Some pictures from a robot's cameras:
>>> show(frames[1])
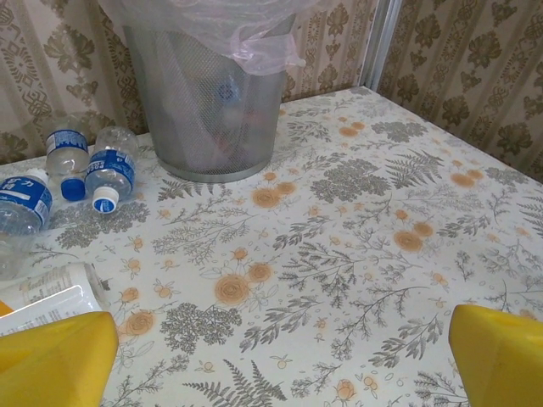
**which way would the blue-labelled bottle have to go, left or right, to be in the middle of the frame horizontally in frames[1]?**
Right.

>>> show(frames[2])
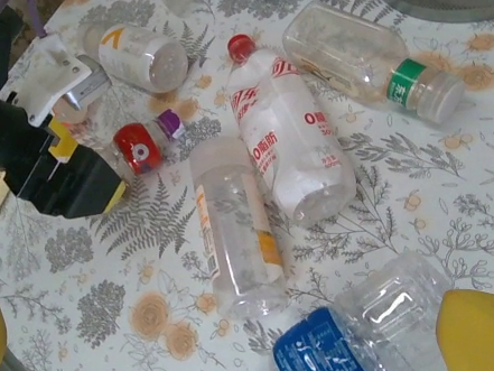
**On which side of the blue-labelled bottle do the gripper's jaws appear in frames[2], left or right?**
Left.

